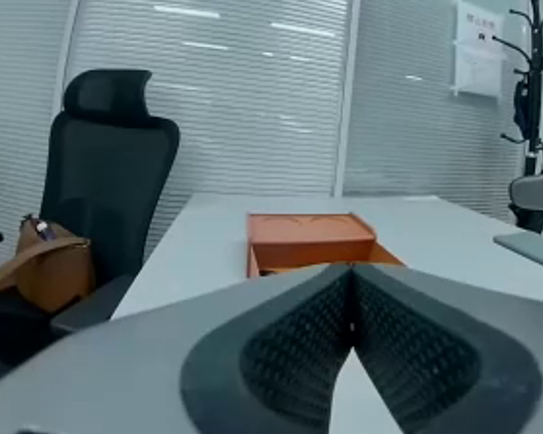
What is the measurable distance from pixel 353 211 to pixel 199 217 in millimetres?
496

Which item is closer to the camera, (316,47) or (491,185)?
(316,47)

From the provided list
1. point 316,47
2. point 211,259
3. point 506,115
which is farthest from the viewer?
point 506,115

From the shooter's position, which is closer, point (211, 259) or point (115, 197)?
point (211, 259)

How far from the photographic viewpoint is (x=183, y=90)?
3.374 ft

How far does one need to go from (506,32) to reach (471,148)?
0.71 metres

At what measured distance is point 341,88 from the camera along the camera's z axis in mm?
1060

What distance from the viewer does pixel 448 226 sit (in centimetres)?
82.1

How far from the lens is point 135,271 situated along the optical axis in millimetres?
883

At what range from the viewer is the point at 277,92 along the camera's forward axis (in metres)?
1.05

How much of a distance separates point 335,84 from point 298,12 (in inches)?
12.95

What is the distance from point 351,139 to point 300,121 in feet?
0.73

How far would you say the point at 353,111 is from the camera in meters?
1.09

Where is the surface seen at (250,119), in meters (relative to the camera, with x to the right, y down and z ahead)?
(-0.090, -0.356, 1.077)

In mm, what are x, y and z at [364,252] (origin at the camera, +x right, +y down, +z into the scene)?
(179, 75, 576)

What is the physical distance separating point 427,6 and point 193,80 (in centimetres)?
108.4

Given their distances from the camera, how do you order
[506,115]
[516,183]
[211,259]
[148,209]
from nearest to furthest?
[516,183]
[211,259]
[148,209]
[506,115]

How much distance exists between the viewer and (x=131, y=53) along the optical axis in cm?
97.4

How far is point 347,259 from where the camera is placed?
1.894 feet

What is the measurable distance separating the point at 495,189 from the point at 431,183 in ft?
1.44

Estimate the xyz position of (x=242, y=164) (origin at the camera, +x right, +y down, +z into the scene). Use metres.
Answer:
(-0.113, -0.194, 1.127)

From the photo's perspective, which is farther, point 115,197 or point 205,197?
point 205,197

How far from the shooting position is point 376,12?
965 millimetres
